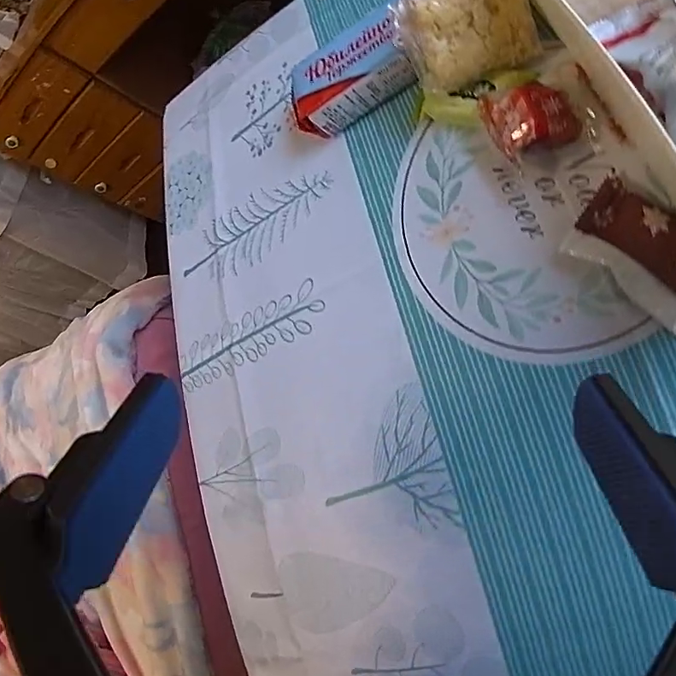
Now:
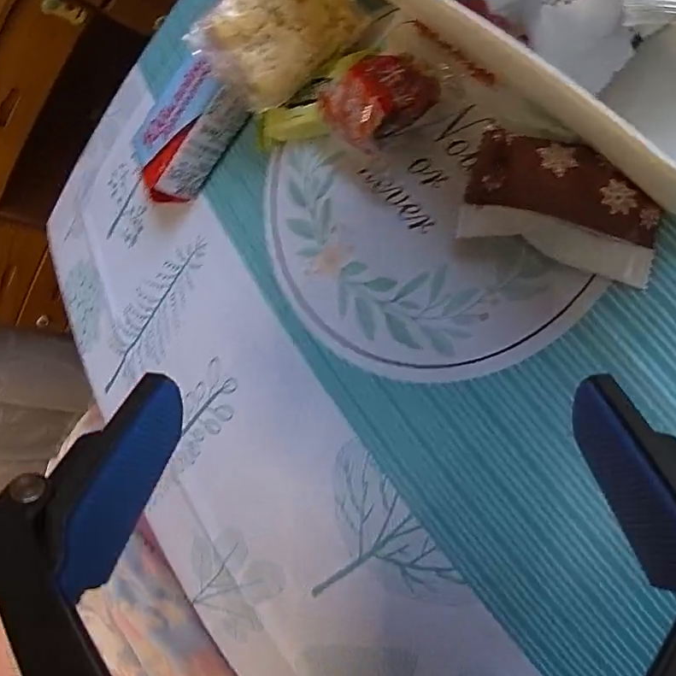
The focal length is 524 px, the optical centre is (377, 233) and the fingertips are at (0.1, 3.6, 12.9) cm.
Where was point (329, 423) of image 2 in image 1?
[398, 363]
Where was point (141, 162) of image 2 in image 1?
[295, 90]
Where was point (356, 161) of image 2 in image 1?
[494, 160]
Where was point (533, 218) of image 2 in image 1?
[622, 258]
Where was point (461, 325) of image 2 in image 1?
[536, 319]
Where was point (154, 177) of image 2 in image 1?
[309, 109]
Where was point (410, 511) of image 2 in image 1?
[442, 454]
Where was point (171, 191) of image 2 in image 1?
[320, 124]
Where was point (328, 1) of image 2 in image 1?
[513, 21]
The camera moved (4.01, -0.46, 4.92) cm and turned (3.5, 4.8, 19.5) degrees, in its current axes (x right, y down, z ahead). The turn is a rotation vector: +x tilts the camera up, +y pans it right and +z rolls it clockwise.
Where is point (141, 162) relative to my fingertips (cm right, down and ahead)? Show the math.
Match in image 1: (295, 90)
Lens distortion: too large to triangulate
Depth by eye ≈ 31.7 cm
Right of the camera ≈ -15.5 cm
Down from the camera ≈ -4.6 cm
From the fingertips = (right, down, depth) - fingertips = (-15.5, -4.6, 31.7) - (0.1, 3.6, 12.9) = (-15.6, -8.2, 18.8) cm
Between the fingers? no
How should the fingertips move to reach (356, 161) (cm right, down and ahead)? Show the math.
Match in image 1: (494, 160)
Lens distortion: small
Without the rotation = (494, 160) rotated by (-3.5, -4.8, -19.5) degrees = (424, 166)
Shift in x = 424 - 356 = 68 px
Pixels from centre = 424 - 377 = 47 px
Depth = (focal length * move right - pixels from centre * move ahead) / shift = (524 * 4.01 - 47 * 4.92) / 68 = (2101.24 - 231.24) / 68 = 1870 / 68 = 27.5 cm
Right of the camera = (x - centre x) * depth / focal length = (356 - 377) * 27.5 / 524 = -1.1 cm
Down from the camera = (y - centre y) * depth / focal length = (161 - 233) * 27.5 / 524 = -3.8 cm
From the fingertips = (right, down, depth) - fingertips = (-1.1, -3.8, 27.5) - (0.1, 3.6, 12.9) = (-1.2, -7.4, 14.6) cm
Between the fingers? no
